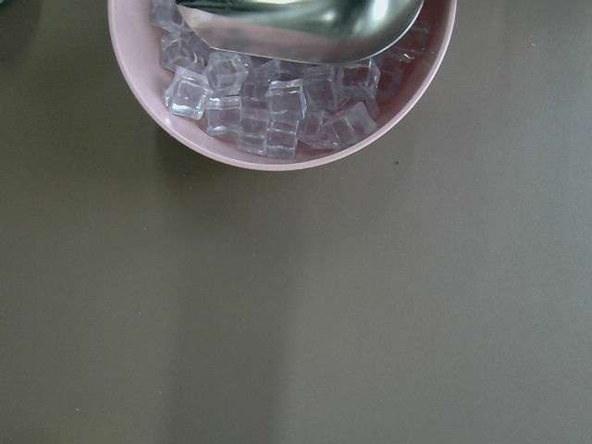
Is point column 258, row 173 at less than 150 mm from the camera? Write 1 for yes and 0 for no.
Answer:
0
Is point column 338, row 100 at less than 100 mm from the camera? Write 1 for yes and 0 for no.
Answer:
0
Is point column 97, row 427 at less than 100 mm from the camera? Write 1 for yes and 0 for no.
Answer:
0
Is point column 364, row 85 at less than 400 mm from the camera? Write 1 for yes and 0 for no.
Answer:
1
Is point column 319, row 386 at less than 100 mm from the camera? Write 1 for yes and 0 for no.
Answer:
0
